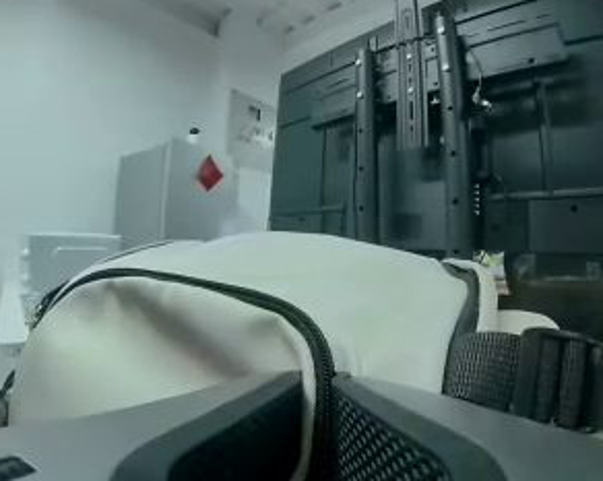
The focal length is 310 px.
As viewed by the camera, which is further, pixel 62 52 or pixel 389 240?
pixel 62 52

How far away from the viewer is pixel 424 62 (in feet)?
2.013

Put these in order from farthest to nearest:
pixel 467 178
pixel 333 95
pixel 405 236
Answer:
pixel 333 95 → pixel 405 236 → pixel 467 178

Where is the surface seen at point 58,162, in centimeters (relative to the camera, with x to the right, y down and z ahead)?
(-145.5, -44.1, 158.0)

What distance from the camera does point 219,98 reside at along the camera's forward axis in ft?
7.359

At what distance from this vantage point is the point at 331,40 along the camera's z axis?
2299 millimetres

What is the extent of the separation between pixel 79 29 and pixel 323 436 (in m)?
2.514

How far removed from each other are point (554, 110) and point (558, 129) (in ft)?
0.136

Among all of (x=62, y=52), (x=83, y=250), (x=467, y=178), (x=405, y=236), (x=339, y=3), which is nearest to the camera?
(x=467, y=178)

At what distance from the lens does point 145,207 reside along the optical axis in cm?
157.7

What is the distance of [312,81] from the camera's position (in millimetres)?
1041

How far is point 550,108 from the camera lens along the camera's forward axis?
0.491 meters

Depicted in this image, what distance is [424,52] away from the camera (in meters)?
0.612

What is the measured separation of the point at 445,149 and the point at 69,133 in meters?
2.058

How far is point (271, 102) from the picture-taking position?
100.45 inches

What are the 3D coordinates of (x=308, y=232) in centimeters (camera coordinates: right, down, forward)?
(2.2, -2.5, 97.0)

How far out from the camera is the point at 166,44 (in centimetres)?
198.7

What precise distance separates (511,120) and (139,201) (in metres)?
1.712

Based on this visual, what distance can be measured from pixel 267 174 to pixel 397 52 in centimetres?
195.5

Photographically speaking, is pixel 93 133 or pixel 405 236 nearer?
pixel 405 236

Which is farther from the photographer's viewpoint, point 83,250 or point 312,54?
point 312,54

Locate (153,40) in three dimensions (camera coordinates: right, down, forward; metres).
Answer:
(-1.106, -1.443, 1.920)

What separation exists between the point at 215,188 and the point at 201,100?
3.097 ft
